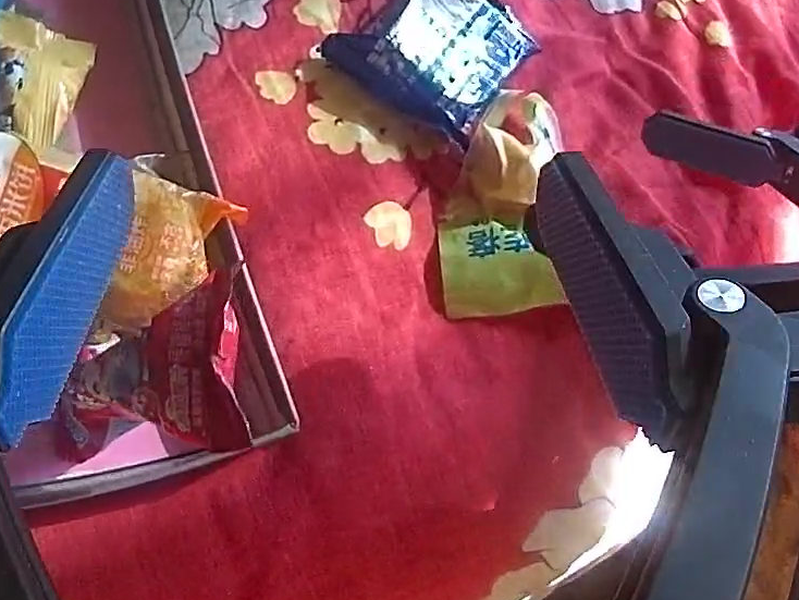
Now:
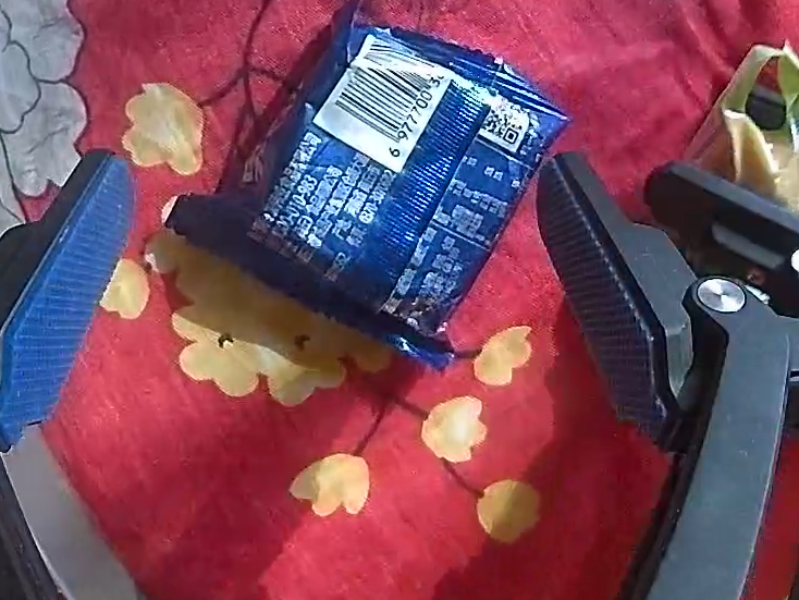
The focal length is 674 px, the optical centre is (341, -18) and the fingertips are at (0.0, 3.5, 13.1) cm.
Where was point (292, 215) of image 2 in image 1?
[389, 53]
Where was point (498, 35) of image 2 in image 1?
[505, 4]
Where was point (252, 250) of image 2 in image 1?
[367, 68]
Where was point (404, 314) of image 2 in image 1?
[447, 110]
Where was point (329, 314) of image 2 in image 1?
[404, 109]
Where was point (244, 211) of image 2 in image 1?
[366, 47]
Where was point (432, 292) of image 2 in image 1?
[464, 101]
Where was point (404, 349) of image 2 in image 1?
[443, 137]
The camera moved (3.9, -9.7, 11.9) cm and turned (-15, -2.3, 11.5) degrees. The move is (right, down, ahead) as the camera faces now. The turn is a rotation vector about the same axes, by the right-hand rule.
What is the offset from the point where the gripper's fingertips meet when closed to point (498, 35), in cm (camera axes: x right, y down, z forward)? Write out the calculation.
Match in image 1: (505, 4)
Lens distortion: small
With the camera's turn undone = (505, 4) rotated by (15, 2.3, -11.5) degrees = (523, -213)
Disparity in y = -213 - 35 = -248 px
Pixels from centre = -213 - (-18) = -195 px
Depth = (focal length * move down - pixels from centre * move ahead) / disparity = (674 * (-9.7) - (-195) * 11.9) / (-248) = (-6537.8 - (-2320.5)) / (-248) = -4217.3 / (-248) = 17.0 cm
Right of the camera = (x - centre x) * depth / focal length = (498 - 341) * 17.0 / 674 = 4.0 cm
Down from the camera = (y - centre y) * depth / focal length = (35 - (-18)) * 17.0 / 674 = 1.3 cm
From the fingertips = (right, down, depth) - fingertips = (4.0, 1.3, 17.0) - (0.0, 3.5, 13.1) = (4.0, -2.2, 3.9) cm
Would closing now pinch that exact spot? no
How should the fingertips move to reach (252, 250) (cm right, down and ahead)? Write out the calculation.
Match in image 1: (367, 68)
Lens distortion: noticeable, but triangulation still works here
With the camera's turn undone = (367, 68) rotated by (15, 2.3, -11.5) degrees = (393, -118)
Disparity in y = -118 - 250 = -368 px
Pixels from centre = -118 - (-18) = -100 px
Depth = (focal length * move down - pixels from centre * move ahead) / disparity = (674 * (-9.7) - (-100) * 11.9) / (-368) = (-6537.8 - (-1190)) / (-368) = -5347.8 / (-368) = 14.5 cm
Right of the camera ~ -2.0 cm
Down from the camera ~ 6.1 cm
From the fingertips = (right, down, depth) - fingertips = (-2.0, 6.1, 14.5) - (0.0, 3.5, 13.1) = (-2.0, 2.6, 1.4) cm
Would closing now pinch that exact spot? no
